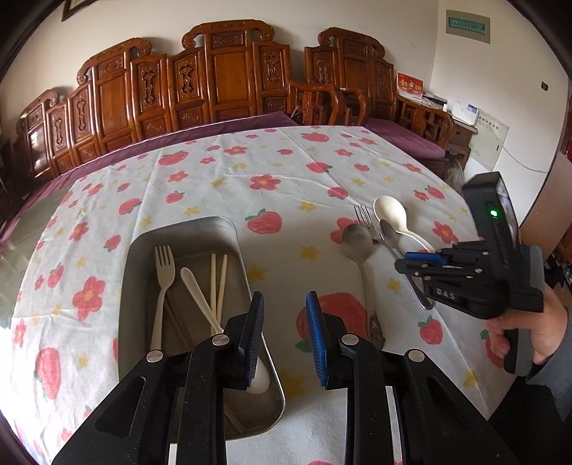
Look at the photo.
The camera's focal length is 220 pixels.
(1) Compute the depth of point (131, 257) in camera coordinates. Use centimetres.
Solution: Roughly 19.1 cm.
(2) Compute the depth of point (287, 168) in camera coordinates. Use centimetres.
Solution: Roughly 41.8 cm.
(3) Compute the depth of point (454, 221) in camera coordinates. Use centimetres.
Solution: Roughly 33.3 cm.
